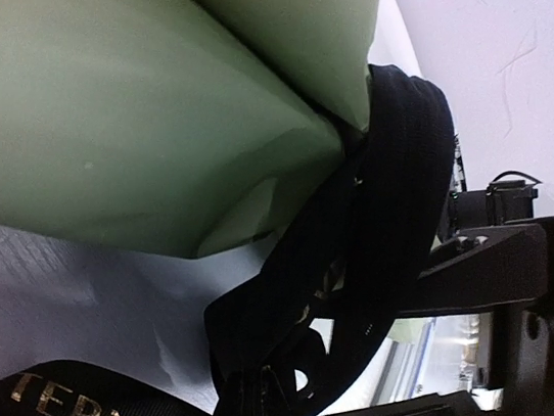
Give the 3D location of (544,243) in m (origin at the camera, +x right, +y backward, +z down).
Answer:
(0.076, -0.079, 0.010)

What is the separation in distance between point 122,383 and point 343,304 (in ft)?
0.22

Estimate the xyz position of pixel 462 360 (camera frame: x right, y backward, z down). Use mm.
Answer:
(448, -701, 361)

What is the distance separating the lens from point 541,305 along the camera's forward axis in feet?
0.28

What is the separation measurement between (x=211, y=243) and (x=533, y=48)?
2.035ft

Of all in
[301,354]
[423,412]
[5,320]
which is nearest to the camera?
[5,320]

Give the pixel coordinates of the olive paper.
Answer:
(121, 121)

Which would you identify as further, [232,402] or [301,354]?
[301,354]

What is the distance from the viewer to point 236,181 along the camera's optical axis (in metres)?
0.08

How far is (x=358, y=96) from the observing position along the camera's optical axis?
3.27 inches

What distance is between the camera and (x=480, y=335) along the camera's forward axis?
12.2 centimetres

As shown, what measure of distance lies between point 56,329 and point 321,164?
88mm

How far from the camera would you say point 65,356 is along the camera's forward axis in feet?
0.27

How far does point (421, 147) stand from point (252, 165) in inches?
1.74

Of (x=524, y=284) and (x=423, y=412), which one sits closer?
(x=524, y=284)

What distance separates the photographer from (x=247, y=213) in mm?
91

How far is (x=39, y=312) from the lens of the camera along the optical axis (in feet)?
0.25

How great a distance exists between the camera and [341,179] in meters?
0.09
